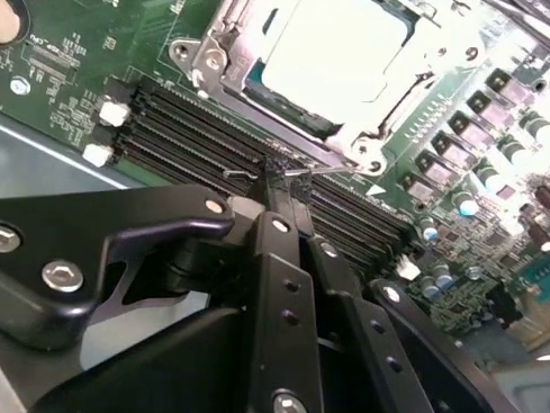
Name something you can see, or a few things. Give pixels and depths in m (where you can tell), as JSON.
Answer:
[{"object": "thin wire lever", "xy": [318, 169]}, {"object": "cpu", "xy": [334, 41], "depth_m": 0.163}]

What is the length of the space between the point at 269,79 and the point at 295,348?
11.9cm

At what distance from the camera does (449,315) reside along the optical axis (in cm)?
25.1

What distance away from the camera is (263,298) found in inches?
3.28

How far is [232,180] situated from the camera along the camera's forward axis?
7.90 inches

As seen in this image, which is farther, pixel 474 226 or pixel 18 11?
pixel 474 226

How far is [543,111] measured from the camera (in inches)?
7.37

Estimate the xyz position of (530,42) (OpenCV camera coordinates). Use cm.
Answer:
(9.3, -6.0, 17.2)

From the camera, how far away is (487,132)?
7.44 inches

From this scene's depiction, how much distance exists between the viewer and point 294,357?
0.237 feet

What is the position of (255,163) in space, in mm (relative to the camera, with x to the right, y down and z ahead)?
(-9, -19, 197)

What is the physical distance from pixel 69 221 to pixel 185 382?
38 millimetres

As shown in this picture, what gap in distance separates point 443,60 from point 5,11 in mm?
161

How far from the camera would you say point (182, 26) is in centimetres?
16.7

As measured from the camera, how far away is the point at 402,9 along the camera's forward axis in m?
0.16

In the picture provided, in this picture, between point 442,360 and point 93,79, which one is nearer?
point 442,360

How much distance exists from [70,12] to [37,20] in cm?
1.4

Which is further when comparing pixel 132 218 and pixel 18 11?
pixel 18 11
